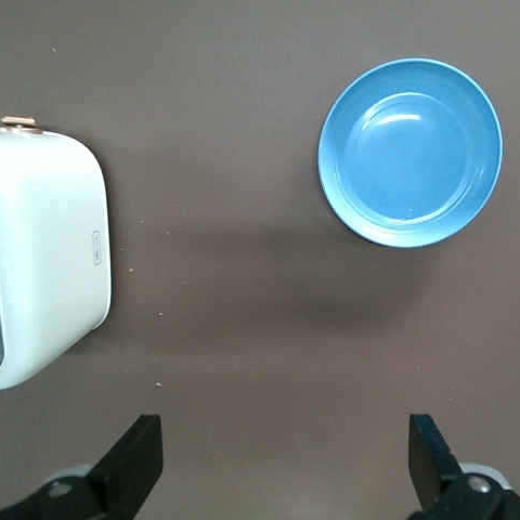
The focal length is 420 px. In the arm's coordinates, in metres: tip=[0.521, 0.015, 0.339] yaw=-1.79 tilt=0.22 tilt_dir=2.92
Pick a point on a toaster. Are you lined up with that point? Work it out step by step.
Toaster: at (39, 261)
Spot straight below the gripper: (304, 228)
Offset right in the image ≈ -0.226 m
Offset up in the image ≈ 0.007 m (measured parallel to the ground, though from here the point appears below the landing spot)
Image right, in the arm's axes = (cos(yaw), sin(yaw)) = (cos(-1.79), sin(-1.79)) = (-0.217, -0.976)
Image up, in the arm's axes = (-sin(yaw), cos(yaw)) = (0.976, -0.217)
Move = offset right × image right + offset up × image up = -0.226 × (-0.217, -0.976) + 0.007 × (0.976, -0.217) = (0.056, 0.219) m
Goal = tip + move = (0.521, 0.015) + (0.056, 0.219) = (0.577, 0.234) m
Length of the move = √(0.056² + 0.219²) = 0.226 m
Lined up (within 0.02 m)? 0.226 ≥ 0.02, so no
